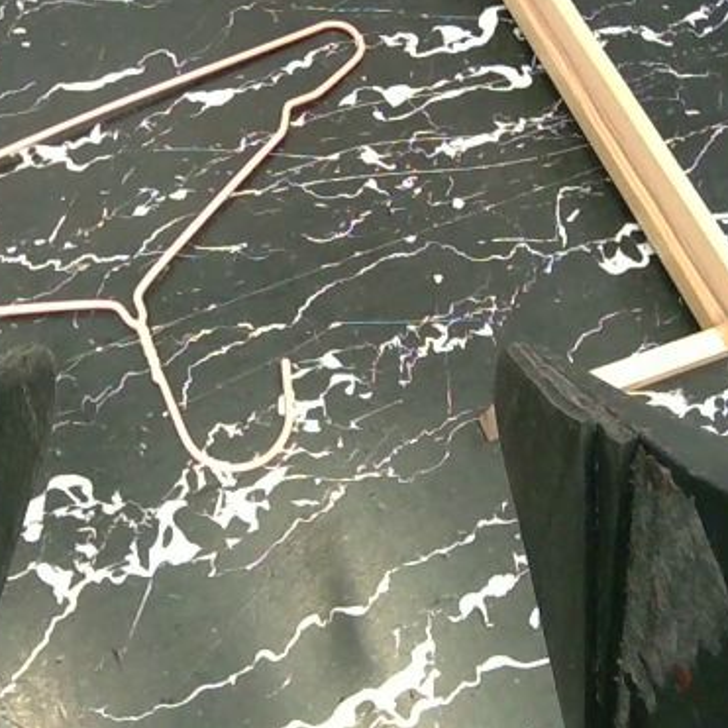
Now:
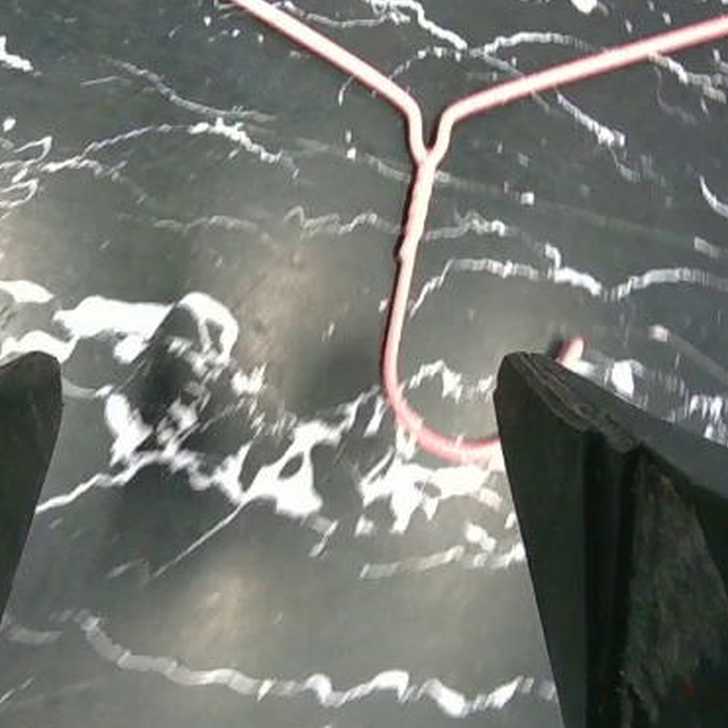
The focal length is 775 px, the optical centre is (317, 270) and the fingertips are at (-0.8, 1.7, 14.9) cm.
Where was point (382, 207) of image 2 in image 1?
[132, 365]
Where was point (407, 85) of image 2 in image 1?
[107, 295]
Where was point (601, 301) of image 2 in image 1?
[289, 330]
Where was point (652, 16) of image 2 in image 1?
[221, 177]
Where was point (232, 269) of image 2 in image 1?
[67, 452]
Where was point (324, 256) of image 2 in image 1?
[115, 410]
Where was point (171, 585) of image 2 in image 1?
[138, 652]
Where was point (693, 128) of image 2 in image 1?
[281, 213]
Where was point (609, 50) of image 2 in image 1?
[205, 207]
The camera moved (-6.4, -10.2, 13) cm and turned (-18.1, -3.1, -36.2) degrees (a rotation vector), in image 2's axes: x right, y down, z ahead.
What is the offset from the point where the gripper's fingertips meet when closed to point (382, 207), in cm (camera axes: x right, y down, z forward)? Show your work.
In image 1: (132, 365)
Lens distortion: small
Corrected for the turn = (132, 365) rotated by (18.1, 3.1, 36.2) degrees = (224, 15)
Disparity in y = 15 - 207 = -192 px
Pixels from centre = 15 - 270 = -255 px
Depth = (focal length * move down - pixels from centre * move ahead) / disparity = (775 * (-10.2) - (-255) * 13) / (-192) = (-7905 - (-3315)) / (-192) = -4590 / (-192) = 23.9 cm
Right of the camera = (x - centre x) * depth / focal length = (382 - 317) * 23.9 / 775 = 2.0 cm
Down from the camera = (y - centre y) * depth / focal length = (207 - 270) * 23.9 / 775 = -1.9 cm
From the fingertips = (right, down, depth) - fingertips = (2.0, -1.9, 23.9) - (-0.8, 1.7, 14.9) = (2.8, -3.6, 9.0) cm
Between the fingers? no
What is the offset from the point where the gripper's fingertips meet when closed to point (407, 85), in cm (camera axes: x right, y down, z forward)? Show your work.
In image 1: (107, 295)
Lens distortion: small
Corrected for the turn = (107, 295) rotated by (18.1, 3.1, 36.2) degrees = (242, -64)
Disparity in x = 242 - 407 = -165 px
Pixels from centre = 242 - 317 = -75 px
Depth = (focal length * move right - pixels from centre * move ahead) / disparity = (775 * (-6.4) - (-75) * 13) / (-165) = (-4960 - (-975)) / (-165) = -3985 / (-165) = 24.2 cm
Right of the camera = (x - centre x) * depth / focal length = (407 - 317) * 24.2 / 775 = 2.8 cm
Down from the camera = (y - centre y) * depth / focal length = (85 - 270) * 24.2 / 775 = -5.8 cm
From the fingertips = (right, down, depth) - fingertips = (2.8, -5.8, 24.2) - (-0.8, 1.7, 14.9) = (3.6, -7.5, 9.3) cm
Between the fingers? no
